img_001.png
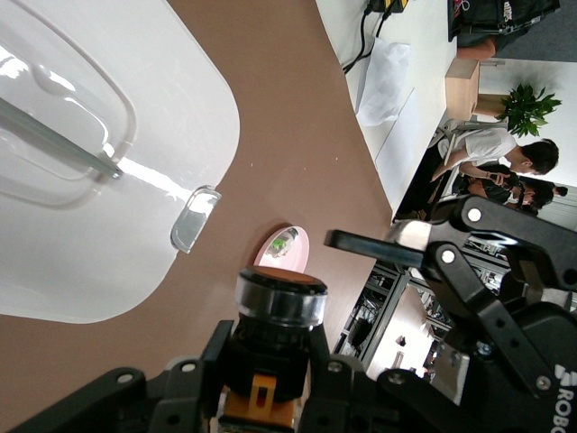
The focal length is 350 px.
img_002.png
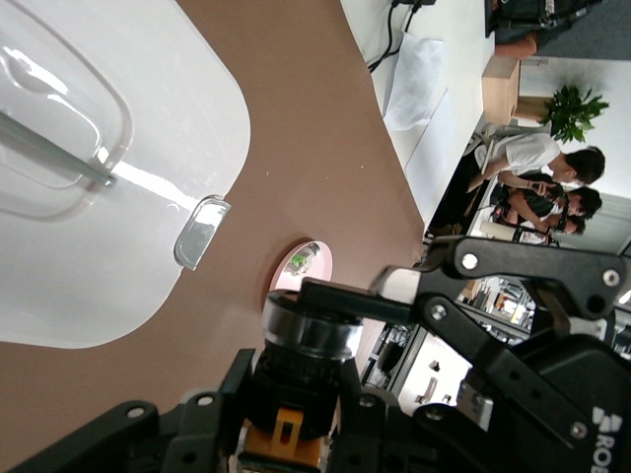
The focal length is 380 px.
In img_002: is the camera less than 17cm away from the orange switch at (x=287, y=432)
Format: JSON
{"estimate": true}
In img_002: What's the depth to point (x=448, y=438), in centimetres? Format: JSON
{"estimate_cm": 9.9}
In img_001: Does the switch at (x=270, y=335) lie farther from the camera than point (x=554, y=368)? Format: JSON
{"estimate": false}
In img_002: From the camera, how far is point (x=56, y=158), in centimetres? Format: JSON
{"estimate_cm": 20.7}
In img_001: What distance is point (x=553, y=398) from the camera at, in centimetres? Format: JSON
{"estimate_cm": 14.8}
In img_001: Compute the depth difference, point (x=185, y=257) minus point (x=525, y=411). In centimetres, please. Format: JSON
{"estimate_cm": 39.1}
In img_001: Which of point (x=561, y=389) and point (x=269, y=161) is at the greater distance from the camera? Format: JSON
{"estimate": "point (x=269, y=161)"}
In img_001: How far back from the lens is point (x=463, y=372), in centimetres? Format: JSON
{"estimate_cm": 14.9}
